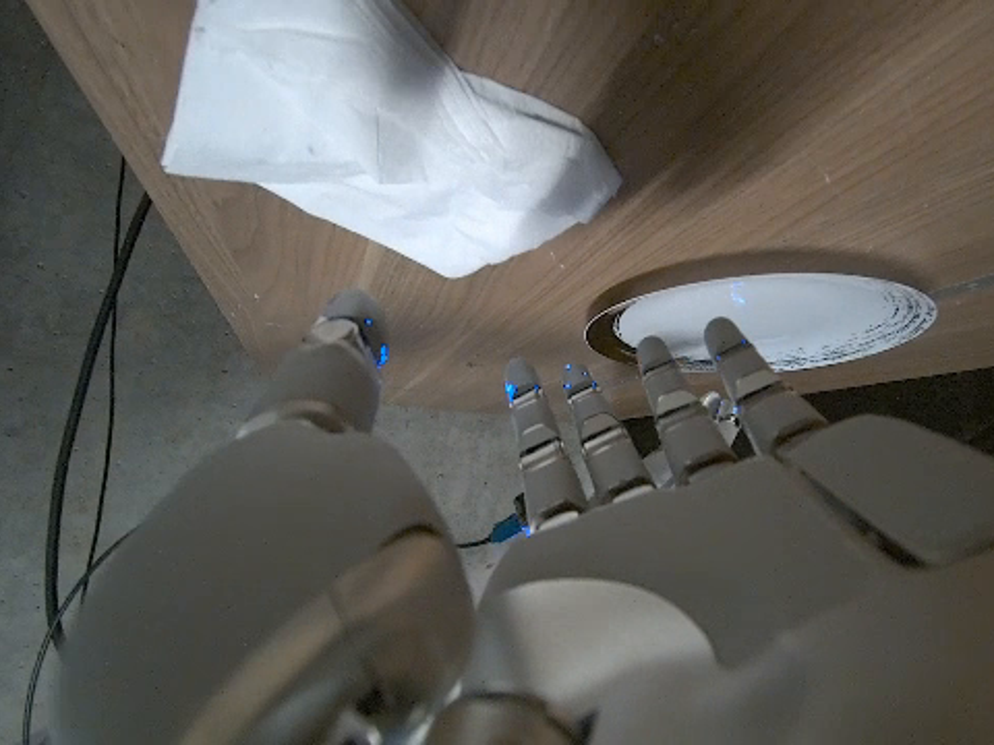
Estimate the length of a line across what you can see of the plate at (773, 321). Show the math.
Physical size ≈ 25.7 cm
Opposite edges: (589, 322), (932, 322)
Apparent size = 932 − 589 = 343 px
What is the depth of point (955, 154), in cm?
19.2
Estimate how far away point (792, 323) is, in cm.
39.8
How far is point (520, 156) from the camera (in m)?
0.191
